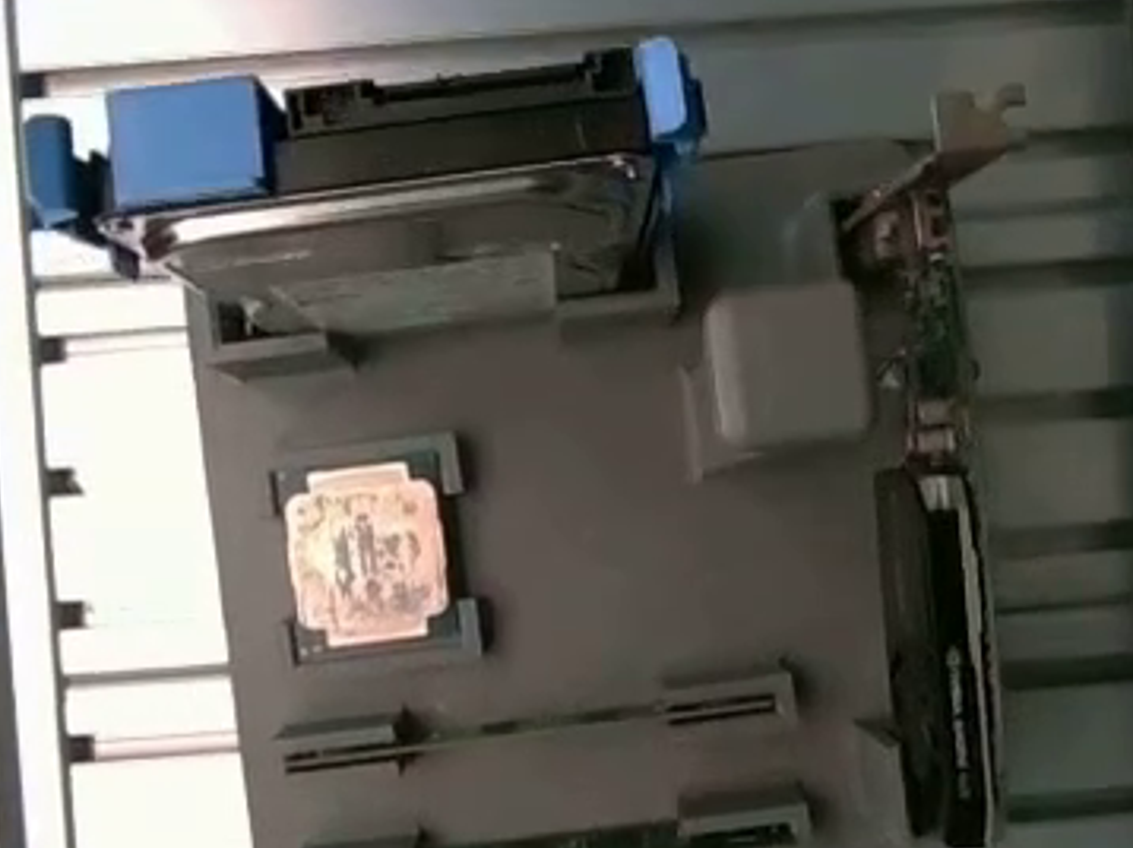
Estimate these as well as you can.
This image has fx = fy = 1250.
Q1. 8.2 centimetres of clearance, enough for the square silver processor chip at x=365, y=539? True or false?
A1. True.

